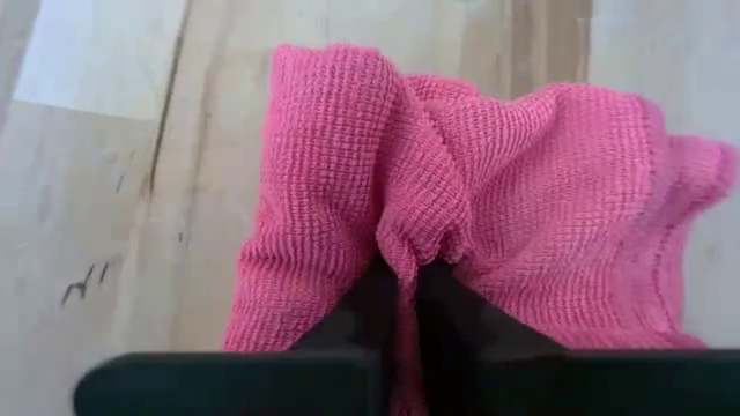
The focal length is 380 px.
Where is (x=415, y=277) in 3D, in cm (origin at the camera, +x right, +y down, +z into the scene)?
(1.1, 1.6, 8.8)

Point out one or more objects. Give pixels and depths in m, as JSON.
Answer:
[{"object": "soft bright pink microfiber cloth", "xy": [464, 198], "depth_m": 0.093}]

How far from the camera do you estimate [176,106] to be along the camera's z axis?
0.347 feet

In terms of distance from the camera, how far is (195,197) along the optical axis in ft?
0.345

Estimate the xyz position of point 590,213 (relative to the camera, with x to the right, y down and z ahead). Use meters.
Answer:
(0.056, 0.001, 0.094)

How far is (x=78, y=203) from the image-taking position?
102 millimetres

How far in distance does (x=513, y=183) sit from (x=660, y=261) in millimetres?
47

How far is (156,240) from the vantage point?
0.103 m

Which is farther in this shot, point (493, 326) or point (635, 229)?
point (635, 229)

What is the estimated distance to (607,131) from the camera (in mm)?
97

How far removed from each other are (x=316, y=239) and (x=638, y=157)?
0.084 meters

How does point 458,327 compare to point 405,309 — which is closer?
point 458,327

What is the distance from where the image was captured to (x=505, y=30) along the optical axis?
0.112m

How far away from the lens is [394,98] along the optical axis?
9.3 centimetres

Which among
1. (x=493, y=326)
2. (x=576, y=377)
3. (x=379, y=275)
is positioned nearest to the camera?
(x=576, y=377)

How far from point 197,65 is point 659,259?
0.141 meters

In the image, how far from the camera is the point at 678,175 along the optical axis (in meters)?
0.101
